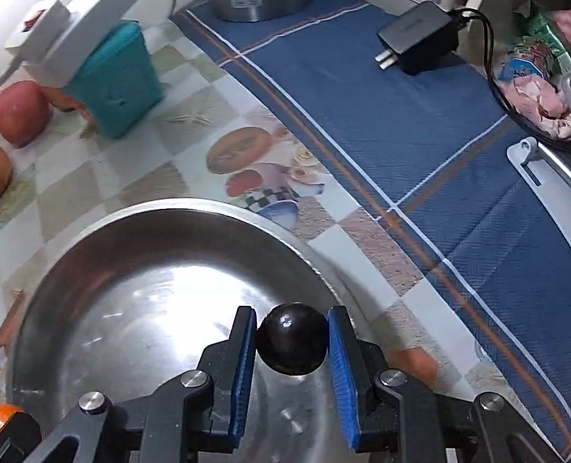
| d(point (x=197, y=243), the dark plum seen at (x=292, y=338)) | 111 mm |
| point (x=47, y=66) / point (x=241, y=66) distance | 185 mm |
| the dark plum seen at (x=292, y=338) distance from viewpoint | 112 mm |
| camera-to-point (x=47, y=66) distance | 173 mm |
